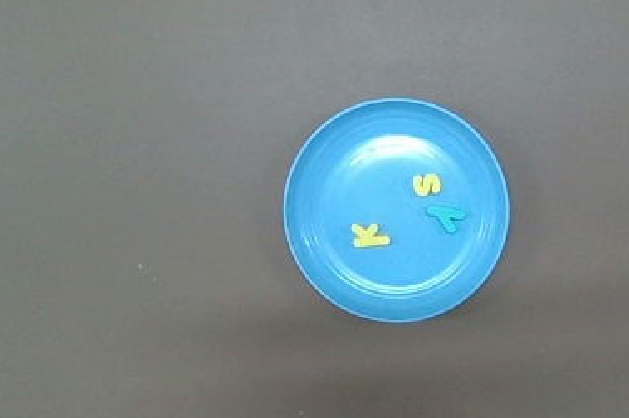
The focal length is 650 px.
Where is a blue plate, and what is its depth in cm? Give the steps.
Location: (397, 206)
Edge pixels: (284, 209), (508, 209)
Apparent size = 508 − 284 = 224 px
Real size ≈ 19.7 cm
Depth = focal length × real size / apparent size = 650 × 19.7 / 224 = 57.2 cm
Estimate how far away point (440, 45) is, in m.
0.57
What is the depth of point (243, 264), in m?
0.59
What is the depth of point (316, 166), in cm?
57.2
